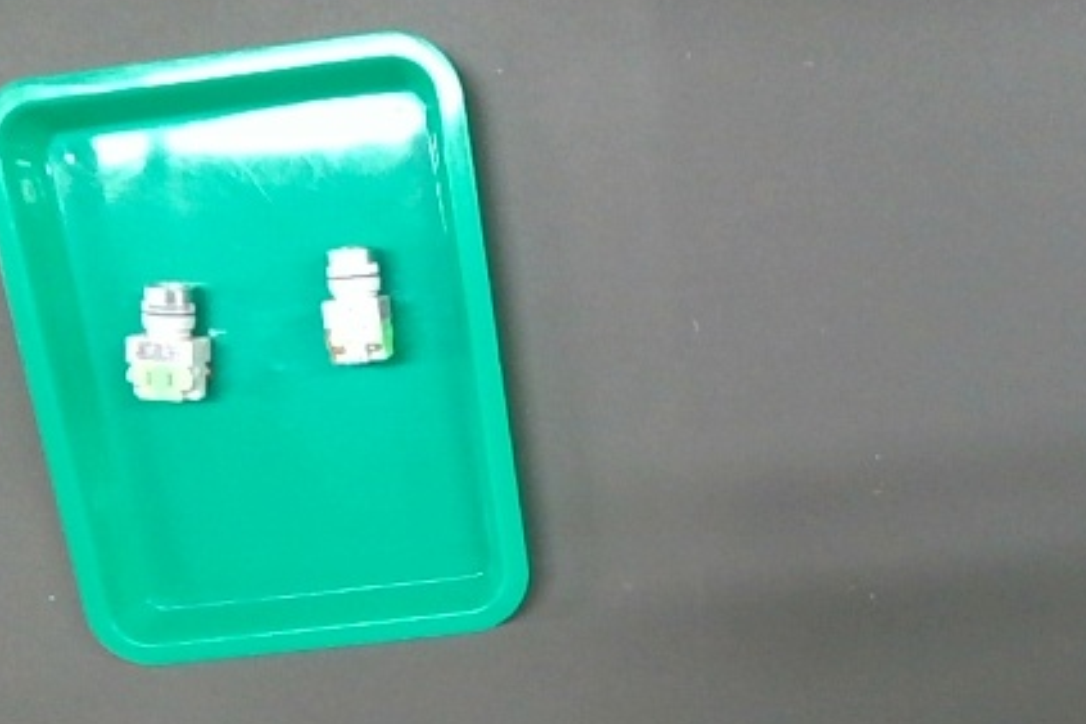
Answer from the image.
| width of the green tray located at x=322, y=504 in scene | 10.3 inches. |
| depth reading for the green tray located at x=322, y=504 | 23.3 inches. |
